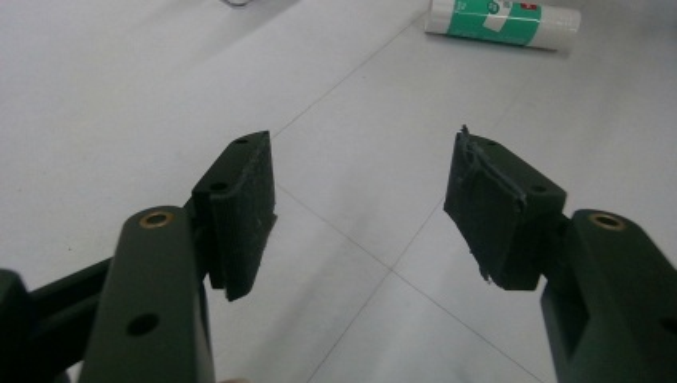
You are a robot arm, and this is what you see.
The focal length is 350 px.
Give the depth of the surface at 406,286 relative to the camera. Roughly 15.1 centimetres.
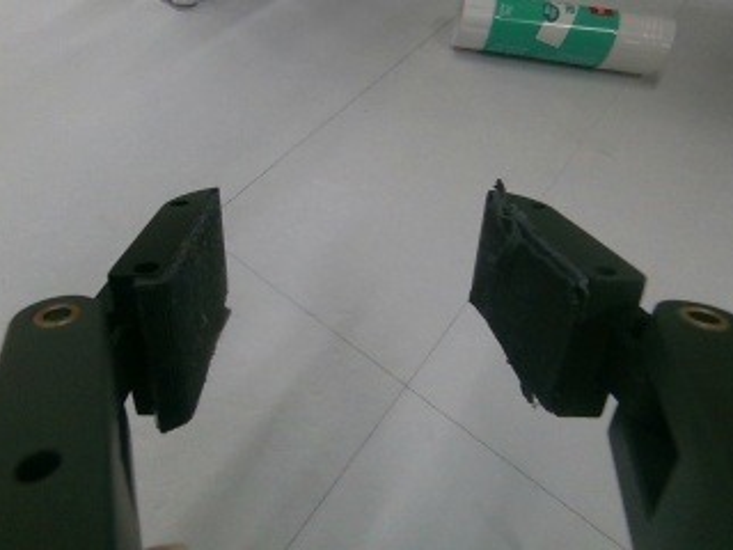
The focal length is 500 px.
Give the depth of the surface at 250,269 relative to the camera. Roughly 17.1 centimetres.
